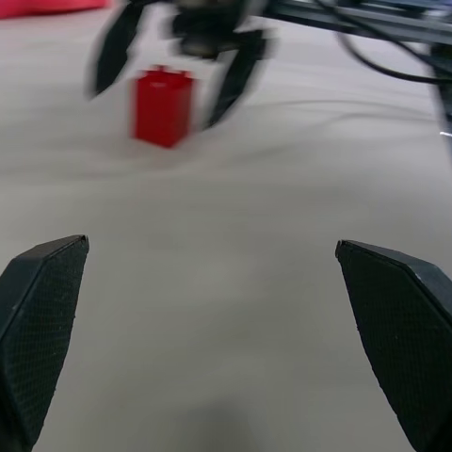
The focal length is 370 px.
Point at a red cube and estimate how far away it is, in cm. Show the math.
Pixel: (163, 89)
Edge pixels: (160, 145), (166, 68)
Apparent size = sqrt((166 - 160)^2 + (145 - 68)^2) = 77 px
Real size ≈ 5.0 cm
Distance from the camera = focal length * real size / apparent size = 370 * 5.0 / 77 = 24.0 cm
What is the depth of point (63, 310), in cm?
8.2
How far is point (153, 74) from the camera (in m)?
0.240
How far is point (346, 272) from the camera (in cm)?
9.8
